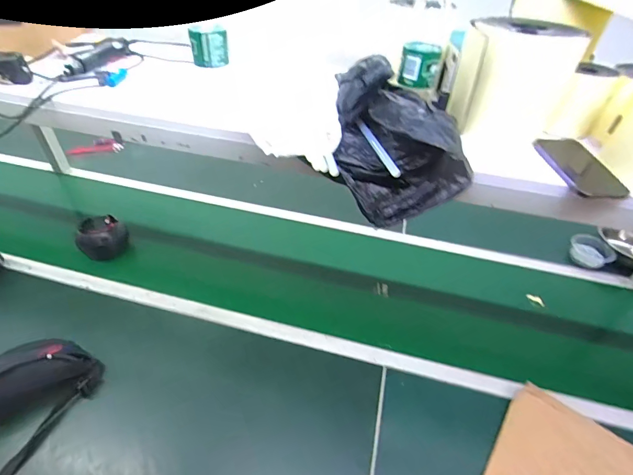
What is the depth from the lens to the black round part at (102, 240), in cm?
102.6
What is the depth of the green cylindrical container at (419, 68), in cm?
57.4
